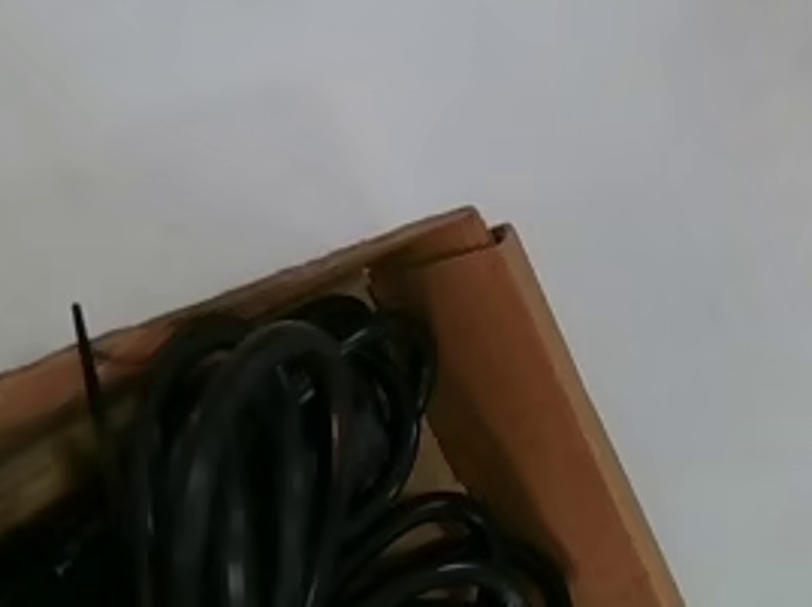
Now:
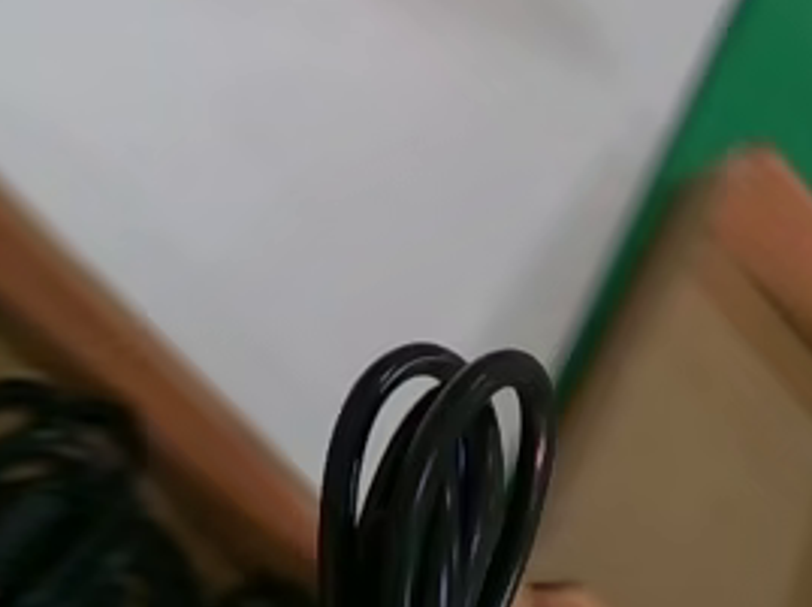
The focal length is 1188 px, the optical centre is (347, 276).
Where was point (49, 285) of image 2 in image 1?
[550, 414]
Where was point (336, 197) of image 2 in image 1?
[769, 392]
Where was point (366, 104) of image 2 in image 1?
out of view
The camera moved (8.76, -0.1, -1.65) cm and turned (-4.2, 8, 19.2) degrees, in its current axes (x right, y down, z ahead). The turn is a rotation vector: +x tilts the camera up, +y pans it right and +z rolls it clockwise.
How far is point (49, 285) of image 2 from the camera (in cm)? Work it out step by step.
Same point in image 1: (550, 414)
Lens distortion: small
Without the rotation = (550, 414) rotated by (4.2, -8, -19.2) degrees = (404, 281)
Shift in x = 404 − 49 = 355 px
Pixels from centre = 404 − 347 = 57 px
Depth = (focal length × move right − pixels from centre × move ahead) / shift = (1188 × 8.76 − 57 × (-1.65)) / 355 = (10406.88 − (-94.05)) / 355 = 10500.93 / 355 = 29.6 cm
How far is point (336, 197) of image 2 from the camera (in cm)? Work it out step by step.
Same point in image 1: (769, 392)
Lens distortion: small
Without the rotation = (769, 392) rotated by (4.2, -8, -19.2) degrees = (592, 191)
Shift in x = 592 − 336 = 256 px
Pixels from centre = 592 − 347 = 245 px
Depth = (focal length × move right − pixels from centre × move ahead) / shift = (1188 × 8.76 − 245 × (-1.65)) / 256 = (10406.88 − (-404.25)) / 256 = 10811.13 / 256 = 42.2 cm
